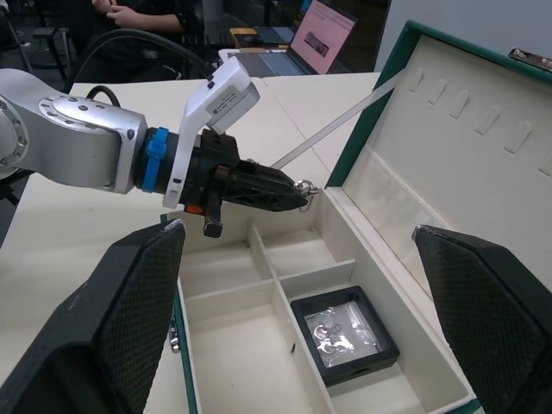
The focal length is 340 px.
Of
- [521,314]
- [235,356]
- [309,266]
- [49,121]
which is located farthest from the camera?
[309,266]

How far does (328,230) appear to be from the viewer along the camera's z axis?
35.2 centimetres

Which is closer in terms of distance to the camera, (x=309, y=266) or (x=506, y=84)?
(x=506, y=84)

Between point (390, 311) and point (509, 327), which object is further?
point (390, 311)

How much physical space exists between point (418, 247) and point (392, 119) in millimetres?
252

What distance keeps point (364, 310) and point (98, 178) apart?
0.768ft

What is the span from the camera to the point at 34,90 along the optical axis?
22.3 cm

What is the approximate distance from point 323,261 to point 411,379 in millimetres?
130

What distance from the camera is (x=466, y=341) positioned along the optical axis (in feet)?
0.26

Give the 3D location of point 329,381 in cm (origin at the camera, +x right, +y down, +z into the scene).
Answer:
(4.0, 13.0, 24.8)

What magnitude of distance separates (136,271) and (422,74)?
303 mm

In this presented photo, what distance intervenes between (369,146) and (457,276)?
0.958 ft

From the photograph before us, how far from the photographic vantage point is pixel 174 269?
0.306 ft

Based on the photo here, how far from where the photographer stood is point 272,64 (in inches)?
43.83

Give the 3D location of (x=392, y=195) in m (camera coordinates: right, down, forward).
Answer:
(0.114, -0.010, 0.329)

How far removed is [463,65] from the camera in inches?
10.28

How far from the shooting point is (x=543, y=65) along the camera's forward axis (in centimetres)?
21.1

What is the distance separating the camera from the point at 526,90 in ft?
0.73

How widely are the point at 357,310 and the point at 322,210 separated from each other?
10.9 centimetres

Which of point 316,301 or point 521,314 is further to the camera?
point 316,301

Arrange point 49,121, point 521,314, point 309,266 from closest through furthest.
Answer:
point 521,314 < point 49,121 < point 309,266

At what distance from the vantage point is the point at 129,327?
64 mm

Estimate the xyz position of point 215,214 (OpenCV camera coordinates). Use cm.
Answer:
(-4.1, 0.6, 22.7)
